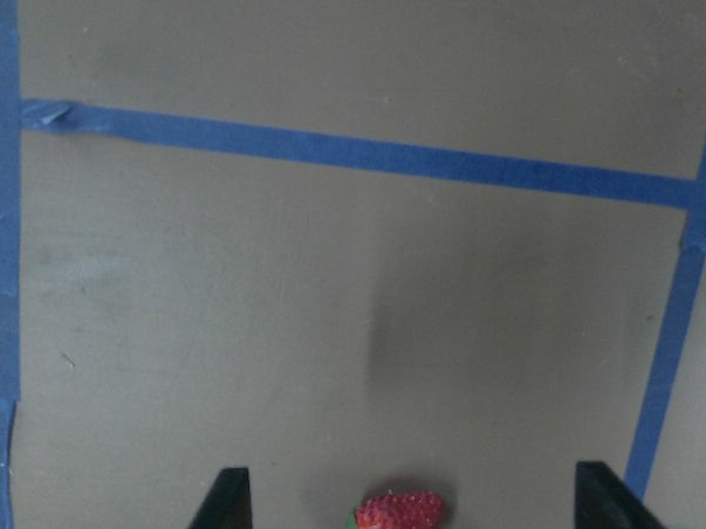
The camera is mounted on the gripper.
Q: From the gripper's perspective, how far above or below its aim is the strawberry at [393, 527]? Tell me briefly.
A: Looks like 0.028 meters down.
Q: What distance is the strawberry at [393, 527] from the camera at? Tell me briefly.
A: The strawberry at [393, 527] sits about 0.184 meters away.
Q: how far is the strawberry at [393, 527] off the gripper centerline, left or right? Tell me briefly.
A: Roughly 0.004 meters to the left.
